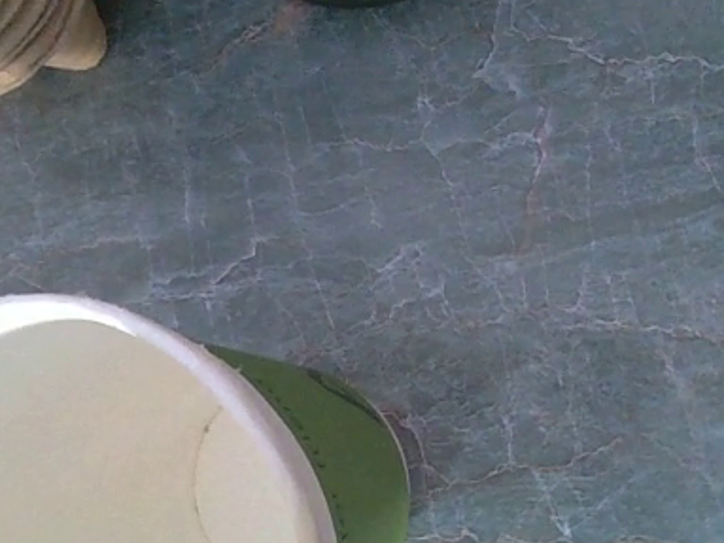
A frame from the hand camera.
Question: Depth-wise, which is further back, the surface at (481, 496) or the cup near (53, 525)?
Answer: the surface at (481, 496)

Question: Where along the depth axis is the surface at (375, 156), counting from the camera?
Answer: About 0.22 metres from the camera.

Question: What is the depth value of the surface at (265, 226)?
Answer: Close to 0.22 metres.

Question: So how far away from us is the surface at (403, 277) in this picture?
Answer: It's about 0.21 metres away.

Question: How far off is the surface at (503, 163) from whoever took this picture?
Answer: 0.21 metres.

